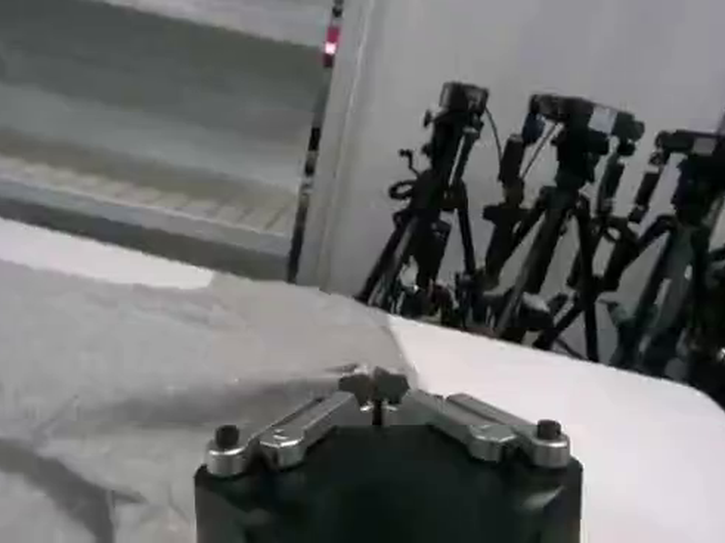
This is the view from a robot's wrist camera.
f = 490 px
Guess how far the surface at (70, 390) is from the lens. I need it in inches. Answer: Approximately 13 inches.
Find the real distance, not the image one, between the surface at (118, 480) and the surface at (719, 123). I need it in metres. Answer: Straight line: 1.71 metres.
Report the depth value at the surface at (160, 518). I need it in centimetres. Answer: The camera is 24 centimetres from the surface at (160, 518).
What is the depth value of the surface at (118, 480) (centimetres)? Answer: The depth is 26 centimetres.
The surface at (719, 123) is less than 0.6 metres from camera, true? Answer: nope
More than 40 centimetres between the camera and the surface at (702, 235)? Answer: yep
